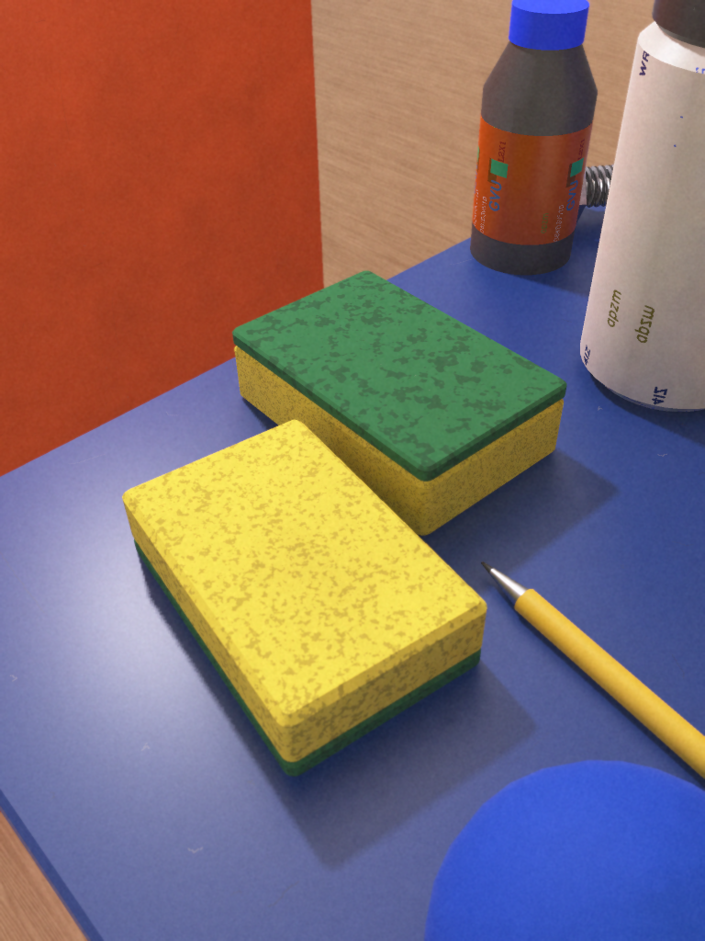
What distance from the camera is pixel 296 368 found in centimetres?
29.1

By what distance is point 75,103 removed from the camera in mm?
622

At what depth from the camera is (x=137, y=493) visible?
0.254 m

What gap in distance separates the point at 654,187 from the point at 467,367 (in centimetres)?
8.0

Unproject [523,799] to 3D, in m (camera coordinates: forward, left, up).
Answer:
(0.150, -0.030, -0.057)

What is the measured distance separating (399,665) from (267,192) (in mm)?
654

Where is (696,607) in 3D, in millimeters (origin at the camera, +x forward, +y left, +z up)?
(251, -100, -40)

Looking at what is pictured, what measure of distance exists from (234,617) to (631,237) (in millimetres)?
179

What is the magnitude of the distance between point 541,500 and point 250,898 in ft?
0.498

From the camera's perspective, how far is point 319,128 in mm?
2401

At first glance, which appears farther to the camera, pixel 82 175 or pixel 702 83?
pixel 82 175

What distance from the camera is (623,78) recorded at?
2658mm

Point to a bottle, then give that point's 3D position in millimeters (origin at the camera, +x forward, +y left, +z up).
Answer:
(533,141), at (354, -74, 134)

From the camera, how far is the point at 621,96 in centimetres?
254.6

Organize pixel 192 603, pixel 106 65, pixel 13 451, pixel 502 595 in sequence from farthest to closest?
pixel 13 451 → pixel 106 65 → pixel 502 595 → pixel 192 603

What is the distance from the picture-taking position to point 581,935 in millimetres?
127

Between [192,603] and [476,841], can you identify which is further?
[192,603]

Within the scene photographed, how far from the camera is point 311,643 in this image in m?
0.213
